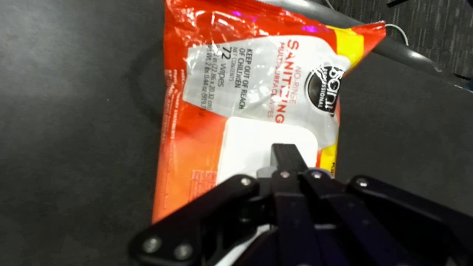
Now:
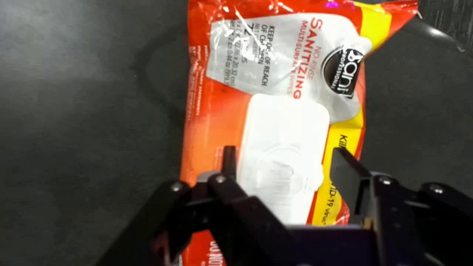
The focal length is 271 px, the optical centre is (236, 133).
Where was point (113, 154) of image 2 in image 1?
[84, 180]
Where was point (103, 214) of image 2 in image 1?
[72, 244]
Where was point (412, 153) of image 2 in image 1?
[392, 174]
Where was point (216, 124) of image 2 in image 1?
[192, 148]
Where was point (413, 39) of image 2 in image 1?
[390, 62]
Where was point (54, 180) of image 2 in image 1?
[18, 209]
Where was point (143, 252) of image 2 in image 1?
on the gripper
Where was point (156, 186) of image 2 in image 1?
[130, 212]
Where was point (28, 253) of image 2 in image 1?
out of view
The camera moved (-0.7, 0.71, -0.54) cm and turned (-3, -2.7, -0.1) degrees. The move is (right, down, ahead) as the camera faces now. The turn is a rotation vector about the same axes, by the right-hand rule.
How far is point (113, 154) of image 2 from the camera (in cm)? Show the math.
Match in image 1: (84, 180)
Lens distortion: small
Without the rotation = (84, 180) rotated by (3, 2.7, 0.1) degrees = (101, 164)
Shift in x = 101 - 113 = -12 px
Pixels from centre = 101 - 236 = -135 px
Depth = (focal length × move right - pixels from centre × move ahead) / shift = (271 × (-0.7) - (-135) × (-0.54)) / (-12) = (-189.7 - 72.9) / (-12) = -262.6 / (-12) = 21.9 cm
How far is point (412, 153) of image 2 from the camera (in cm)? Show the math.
Match in image 1: (392, 174)
Lens distortion: small
Without the rotation = (392, 174) rotated by (3, 2.7, 0.1) degrees = (408, 161)
Shift in y = 161 - 153 = 8 px, too small to triangulate
Depth by eye ≈ 27.6 cm
